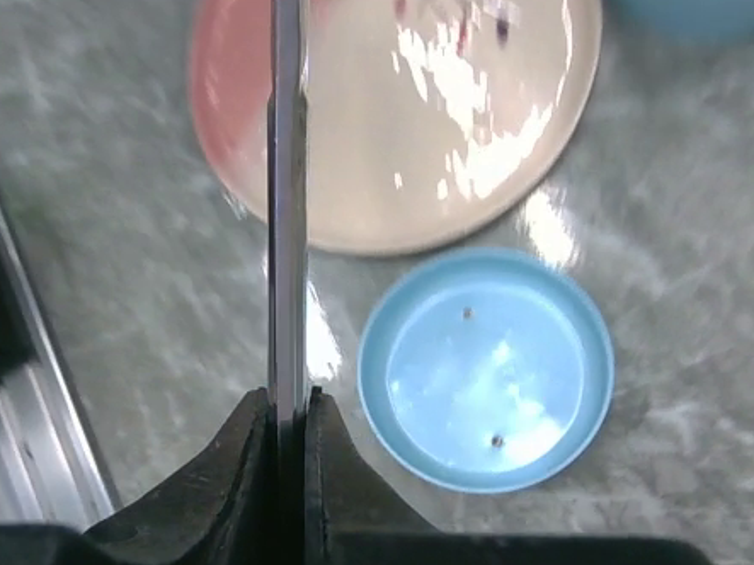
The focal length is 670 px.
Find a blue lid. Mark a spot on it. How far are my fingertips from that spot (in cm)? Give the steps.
Where the fingertips would meet: at (289, 408), depth ≈ 14.9 cm
Blue lid: at (484, 358), depth ≈ 32.4 cm
Ahead = object depth − fingertip depth = 32.4 − 14.9 = 17.5 cm
Right of the fingertips ≈ 8.8 cm
Down from the fingertips ≈ -0.2 cm
Total distance = √(ahead² + right² + down²) = √(17.5² + 8.8² + (-0.2)²) = 19.6 cm
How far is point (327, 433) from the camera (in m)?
0.117
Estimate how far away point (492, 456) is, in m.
0.308
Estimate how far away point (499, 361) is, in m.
0.321
